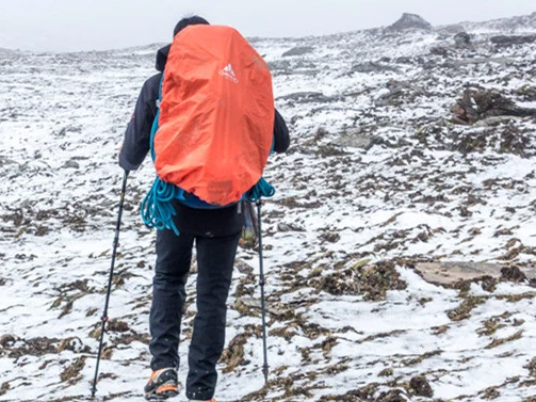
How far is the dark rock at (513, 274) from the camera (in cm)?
742.2
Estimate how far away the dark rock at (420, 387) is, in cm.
534.4
